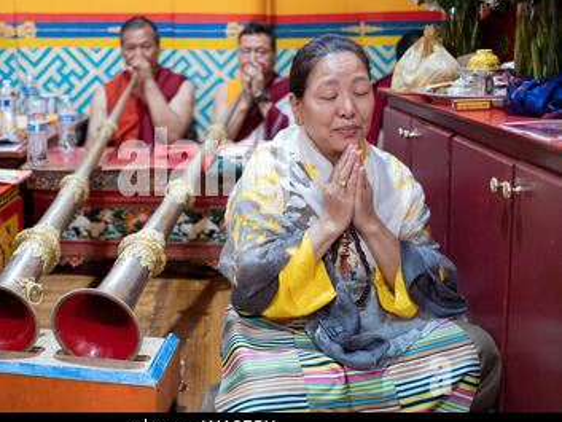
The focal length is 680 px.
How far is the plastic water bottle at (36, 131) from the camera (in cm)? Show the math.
Edges: (36, 97), (37, 165)
Real size ~ 36.5 cm
Size in the image = sqrt((37 - 36)**2 + (165 - 97)**2) = 68 px
Depth = focal length * real size / size in the image = 680 * 36.5 / 68 = 365.0 cm
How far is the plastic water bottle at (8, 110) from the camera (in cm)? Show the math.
Edges: (6, 79), (9, 140)
Real size ~ 35.4 cm
Size in the image = sqrt((9 - 6)**2 + (140 - 79)**2) = 61 px
Depth = focal length * real size / size in the image = 680 * 35.4 / 61 = 394.6 cm
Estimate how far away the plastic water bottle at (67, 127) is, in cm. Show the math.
Edges: (67, 94), (67, 152)
Real size ~ 34.1 cm
Size in the image = 152 - 94 = 58 px
Depth = focal length * real size / size in the image = 680 * 34.1 / 58 = 399.8 cm
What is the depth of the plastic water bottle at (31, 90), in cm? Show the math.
Edges: (26, 73), (29, 111)
Real size ~ 26.0 cm
Size in the image = sqrt((29 - 26)**2 + (111 - 73)**2) = 38 px
Depth = focal length * real size / size in the image = 680 * 26.0 / 38 = 465.3 cm
